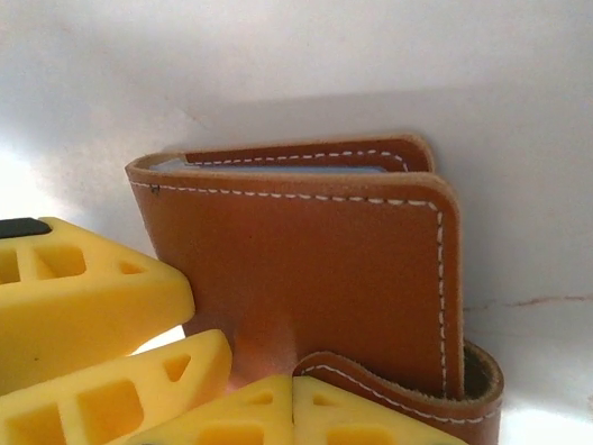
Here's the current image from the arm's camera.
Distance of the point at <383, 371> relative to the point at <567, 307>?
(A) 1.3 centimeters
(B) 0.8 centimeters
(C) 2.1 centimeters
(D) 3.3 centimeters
(D)

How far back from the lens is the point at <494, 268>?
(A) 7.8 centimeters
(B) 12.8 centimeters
(A)

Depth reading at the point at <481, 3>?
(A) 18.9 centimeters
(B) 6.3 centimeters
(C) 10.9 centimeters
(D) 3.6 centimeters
(B)

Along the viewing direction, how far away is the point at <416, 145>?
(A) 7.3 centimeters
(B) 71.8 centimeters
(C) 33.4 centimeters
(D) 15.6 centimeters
(A)

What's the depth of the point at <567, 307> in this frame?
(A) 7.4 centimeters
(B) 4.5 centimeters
(A)

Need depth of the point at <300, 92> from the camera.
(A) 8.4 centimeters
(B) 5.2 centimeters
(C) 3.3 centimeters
(A)

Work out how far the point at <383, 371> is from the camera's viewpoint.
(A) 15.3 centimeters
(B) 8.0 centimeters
(B)

